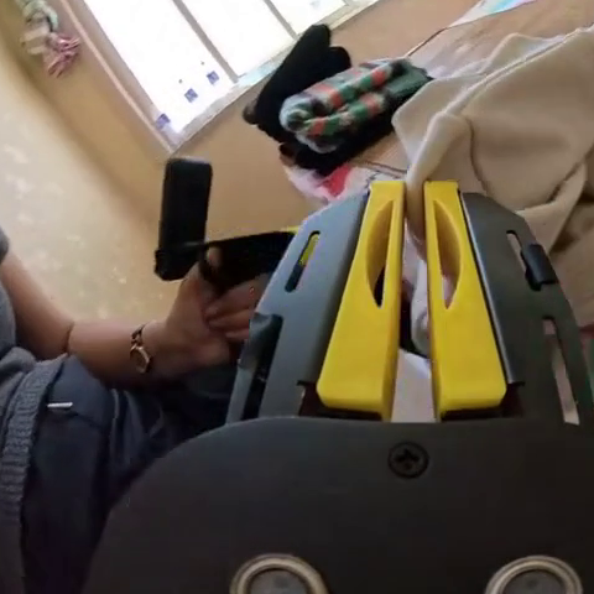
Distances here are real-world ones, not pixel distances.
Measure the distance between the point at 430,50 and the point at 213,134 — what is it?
126.5cm

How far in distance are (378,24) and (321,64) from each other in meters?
1.167

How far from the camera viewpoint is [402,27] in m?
1.537

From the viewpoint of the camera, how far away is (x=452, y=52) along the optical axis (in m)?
0.807

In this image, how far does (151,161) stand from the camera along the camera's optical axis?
1850mm

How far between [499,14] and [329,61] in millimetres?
662

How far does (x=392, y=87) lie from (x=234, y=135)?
1390 mm

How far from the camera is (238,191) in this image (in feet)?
6.457

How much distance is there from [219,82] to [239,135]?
1.177 feet

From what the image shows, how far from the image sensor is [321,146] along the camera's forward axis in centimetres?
69.8

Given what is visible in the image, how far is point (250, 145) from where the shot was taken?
1.850 m

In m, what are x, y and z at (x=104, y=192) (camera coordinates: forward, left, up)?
(1.685, 1.033, 0.459)

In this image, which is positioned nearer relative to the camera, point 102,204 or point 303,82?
point 303,82

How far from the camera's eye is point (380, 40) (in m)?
1.576

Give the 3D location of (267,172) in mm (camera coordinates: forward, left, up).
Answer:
(1923, 187, 689)

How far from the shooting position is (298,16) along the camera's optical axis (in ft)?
5.479

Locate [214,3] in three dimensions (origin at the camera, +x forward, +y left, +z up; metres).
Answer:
(1.601, 0.638, 1.652)

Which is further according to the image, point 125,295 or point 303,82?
point 125,295

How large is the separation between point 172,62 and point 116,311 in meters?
1.429

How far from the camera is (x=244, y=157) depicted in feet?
6.170
